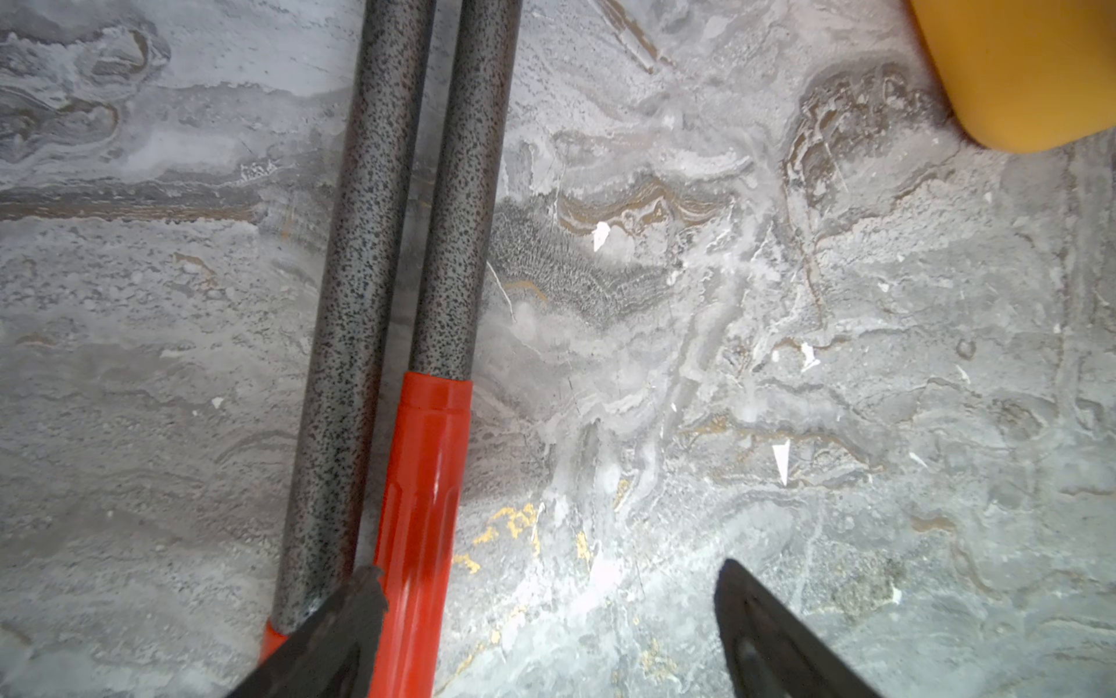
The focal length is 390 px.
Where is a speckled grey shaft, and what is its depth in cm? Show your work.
Pixel: (443, 340)
Opposite edges: (436, 182), (496, 191)
Size in the image = sqrt((496 - 436)^2 + (191 - 182)^2) = 61 px
Physical size ≈ 2.0 cm
Distance = focal length * physical size / size in the image = 390 * 2.0 / 61 = 12.8 cm
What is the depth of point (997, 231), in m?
0.22
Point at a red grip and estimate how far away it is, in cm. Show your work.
Pixel: (432, 423)
Opposite edges: (378, 533), (452, 543)
Size in the image = sqrt((452 - 378)^2 + (543 - 533)^2) = 75 px
Physical size ≈ 2.4 cm
Distance = focal length * physical size / size in the image = 390 * 2.4 / 75 = 12.5 cm
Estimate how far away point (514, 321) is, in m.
0.16
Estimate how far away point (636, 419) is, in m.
0.17
